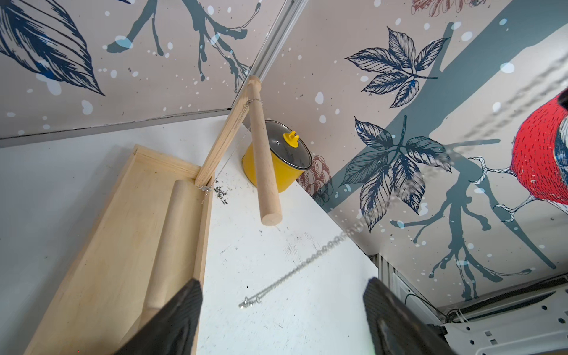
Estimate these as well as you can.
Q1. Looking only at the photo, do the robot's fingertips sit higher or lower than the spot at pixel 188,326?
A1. In the photo, the robot's fingertips appear higher than the spot at pixel 188,326.

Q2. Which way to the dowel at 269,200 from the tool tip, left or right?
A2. Left.

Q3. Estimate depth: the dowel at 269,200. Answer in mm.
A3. Somewhere near 162 millimeters.

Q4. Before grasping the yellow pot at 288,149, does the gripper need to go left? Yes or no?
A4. No

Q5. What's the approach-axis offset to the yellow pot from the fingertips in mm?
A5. I'd say 418 millimeters.

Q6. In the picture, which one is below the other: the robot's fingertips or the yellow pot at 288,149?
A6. The robot's fingertips appear below the yellow pot at 288,149 in the picture.

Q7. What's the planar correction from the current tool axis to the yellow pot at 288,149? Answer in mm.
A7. Move 16 millimeters to the right and 91 millimeters down.

